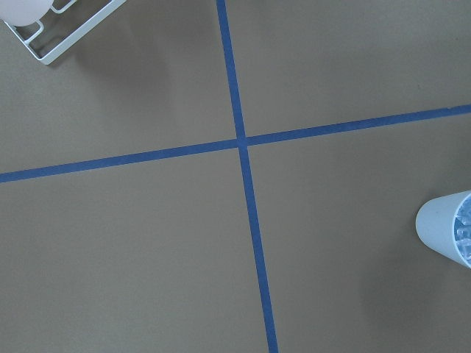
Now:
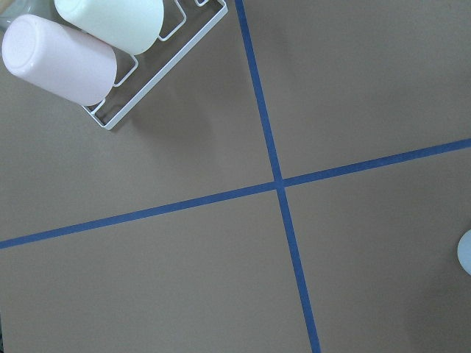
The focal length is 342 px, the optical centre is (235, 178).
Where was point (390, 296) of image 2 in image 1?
[347, 264]
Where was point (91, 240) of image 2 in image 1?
[19, 192]
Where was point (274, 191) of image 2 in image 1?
[236, 149]
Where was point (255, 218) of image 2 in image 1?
[213, 178]
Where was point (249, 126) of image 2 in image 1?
[213, 76]
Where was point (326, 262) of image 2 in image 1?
[285, 227]
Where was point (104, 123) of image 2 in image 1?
[40, 56]
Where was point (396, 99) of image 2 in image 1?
[369, 61]
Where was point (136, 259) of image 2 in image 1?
[73, 217]
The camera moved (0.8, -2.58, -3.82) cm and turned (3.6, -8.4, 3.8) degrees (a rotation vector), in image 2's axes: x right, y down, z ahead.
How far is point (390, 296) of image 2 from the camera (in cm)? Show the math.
Same point in image 1: (347, 264)
Lens distortion: small
Without the rotation = (347, 264) rotated by (-3.6, 8.4, -3.8) degrees = (415, 284)
Shift in x = 415 − 390 = 25 px
Pixels from centre = 415 − 235 = 180 px
Depth = (focal length × move right − pixels from centre × move ahead) / shift = (342 × 0.8 − 180 × (-3.82)) / 25 = (273.6 − (-687.6)) / 25 = 961.2 / 25 = 38.4 cm
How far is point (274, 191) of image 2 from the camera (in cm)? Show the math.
Same point in image 1: (236, 149)
Lens distortion: small
Without the rotation = (236, 149) rotated by (-3.6, 8.4, -3.8) degrees = (285, 169)
Shift in y = 169 − 191 = -22 px
Pixels from centre = 169 − 178 = -9 px
Depth = (focal length × move down − pixels from centre × move ahead) / shift = (342 × (-2.58) − (-9) × (-3.82)) / (-22) = (-882.36 − 34.38) / (-22) = -916.74 / (-22) = 41.7 cm
